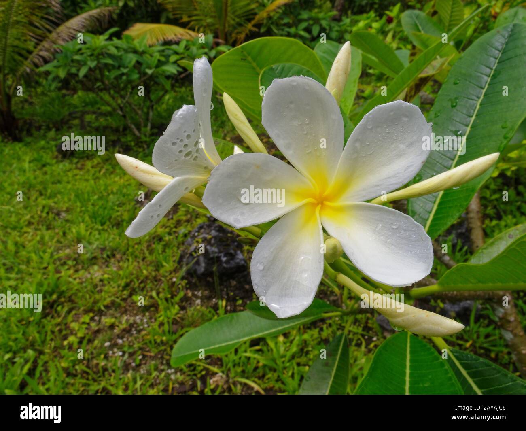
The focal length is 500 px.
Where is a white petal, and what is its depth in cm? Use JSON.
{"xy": [304, 126], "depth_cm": 16.9}
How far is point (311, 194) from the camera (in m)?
0.183
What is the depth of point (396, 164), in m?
0.168
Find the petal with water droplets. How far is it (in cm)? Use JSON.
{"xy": [289, 262], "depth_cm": 16.7}
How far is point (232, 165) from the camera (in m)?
0.158
